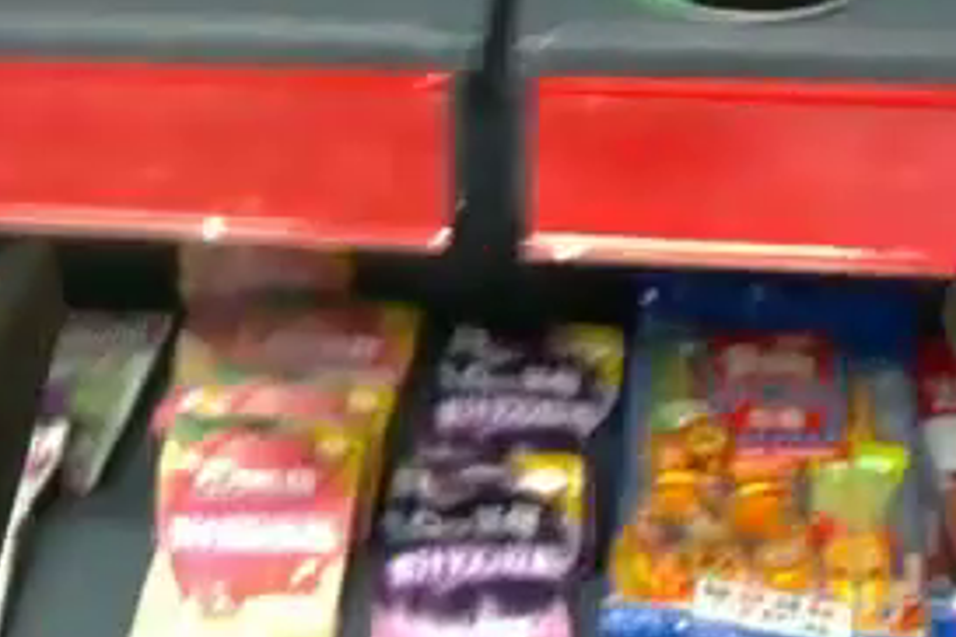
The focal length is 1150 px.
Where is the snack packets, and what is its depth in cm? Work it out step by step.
Location: (463, 526)
Edge pixels: (383, 511), (588, 538)
Size in the image = sqrt((588 - 383)^2 + (538 - 511)^2) = 207 px
Physical size ≈ 11.3 cm
Depth = focal length * physical size / size in the image = 1150 * 11.3 / 207 = 62.8 cm
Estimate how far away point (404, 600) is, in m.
0.60
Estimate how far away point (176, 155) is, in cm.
26.8
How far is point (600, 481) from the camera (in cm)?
64.0
